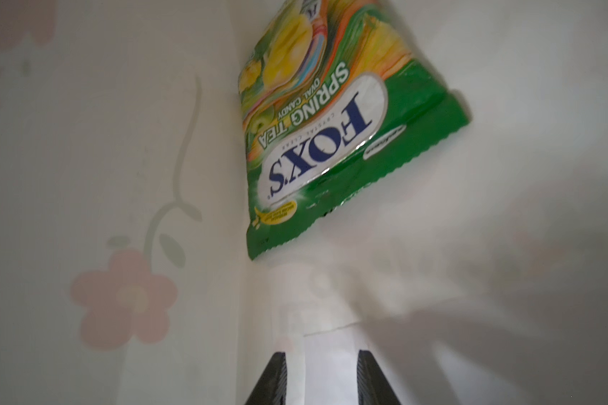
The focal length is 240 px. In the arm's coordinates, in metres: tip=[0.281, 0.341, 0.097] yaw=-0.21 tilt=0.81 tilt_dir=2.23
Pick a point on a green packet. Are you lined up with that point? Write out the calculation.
Green packet: at (346, 108)
Where the gripper would land, going straight down: (349, 344)
Gap right in the picture ≈ -0.007 m
Gap up in the picture ≈ 0.111 m
Picture right, in the arm's axes = (cos(yaw), sin(yaw)) = (cos(-0.21), sin(-0.21)) = (0.978, -0.208)
Picture up, in the arm's axes = (-sin(yaw), cos(yaw)) = (0.208, 0.978)
Move = gap right × picture right + gap up × picture up = -0.007 × (0.978, -0.208) + 0.111 × (0.208, 0.978) = (0.016, 0.110) m
Target = tip + move = (0.281, 0.341) + (0.016, 0.110) = (0.297, 0.451) m
Distance to move = √(0.016² + 0.110²) = 0.111 m
Lined up (within 0.02 m)? 0.111 ≥ 0.02, so no
